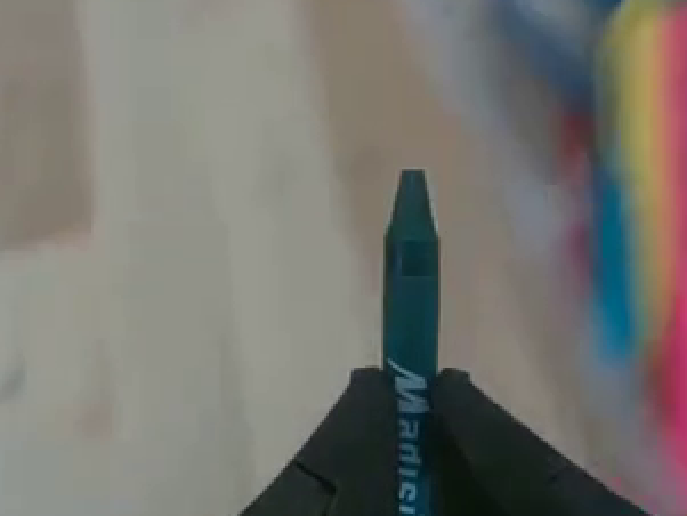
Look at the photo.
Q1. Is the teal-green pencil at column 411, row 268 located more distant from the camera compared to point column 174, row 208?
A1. no

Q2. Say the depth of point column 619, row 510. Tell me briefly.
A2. The depth is 0.066 meters.

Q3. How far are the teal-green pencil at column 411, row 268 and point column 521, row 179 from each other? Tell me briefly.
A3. About 0.138 meters.

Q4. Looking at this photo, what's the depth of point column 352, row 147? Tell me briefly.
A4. Approximately 0.249 meters.

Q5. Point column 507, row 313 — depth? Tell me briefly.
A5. It's about 0.217 meters away.

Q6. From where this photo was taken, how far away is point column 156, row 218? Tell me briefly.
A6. Estimated at 0.255 meters.

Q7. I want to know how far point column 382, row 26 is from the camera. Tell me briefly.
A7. Close to 0.266 meters.

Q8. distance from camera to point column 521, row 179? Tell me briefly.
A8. Roughly 0.232 meters.

